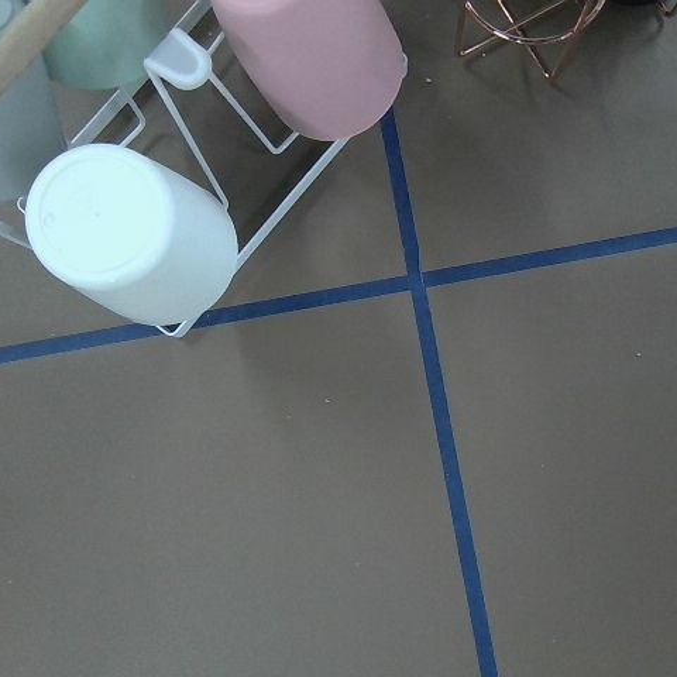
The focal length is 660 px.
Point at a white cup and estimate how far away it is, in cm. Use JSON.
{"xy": [122, 226], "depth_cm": 25.5}
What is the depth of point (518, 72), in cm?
42.2
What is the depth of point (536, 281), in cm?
41.1
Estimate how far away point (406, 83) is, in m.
0.423
